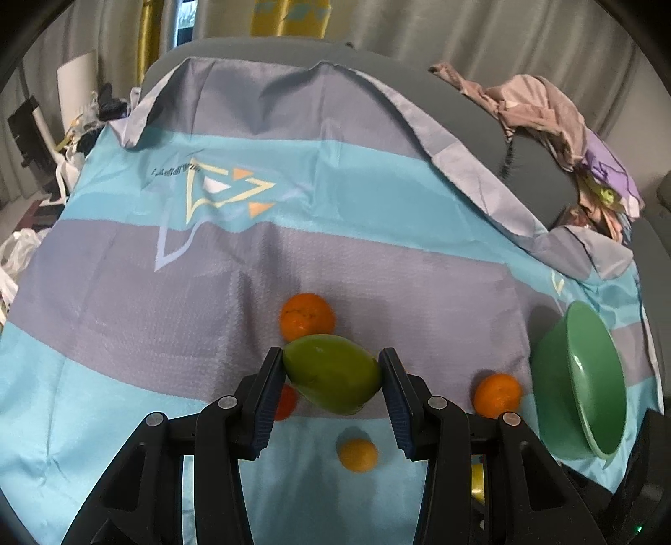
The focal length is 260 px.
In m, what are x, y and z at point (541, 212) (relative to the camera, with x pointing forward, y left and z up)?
(0.443, -0.485, 0.176)

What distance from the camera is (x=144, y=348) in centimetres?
16.5

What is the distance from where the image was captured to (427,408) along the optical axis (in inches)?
2.87

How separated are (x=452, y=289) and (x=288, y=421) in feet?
0.671

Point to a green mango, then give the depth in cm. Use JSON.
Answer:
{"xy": [331, 380], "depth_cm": 9.9}

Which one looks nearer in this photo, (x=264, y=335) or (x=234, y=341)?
(x=234, y=341)

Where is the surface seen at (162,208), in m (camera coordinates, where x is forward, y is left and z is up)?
(0.245, 0.202, 0.093)

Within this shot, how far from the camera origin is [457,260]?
0.263 m

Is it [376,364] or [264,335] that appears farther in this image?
[264,335]

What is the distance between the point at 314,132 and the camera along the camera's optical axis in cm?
37.3

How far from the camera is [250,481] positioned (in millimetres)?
133

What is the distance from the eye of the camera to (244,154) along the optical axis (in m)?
0.349

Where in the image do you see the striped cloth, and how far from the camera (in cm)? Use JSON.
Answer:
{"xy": [378, 268], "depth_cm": 24.6}

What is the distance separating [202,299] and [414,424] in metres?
0.181

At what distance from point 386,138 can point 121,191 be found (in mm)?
416

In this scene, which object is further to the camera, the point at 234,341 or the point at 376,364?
the point at 234,341

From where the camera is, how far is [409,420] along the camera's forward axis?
0.230 feet

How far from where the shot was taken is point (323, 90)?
0.328m

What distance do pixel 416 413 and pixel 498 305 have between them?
0.785ft
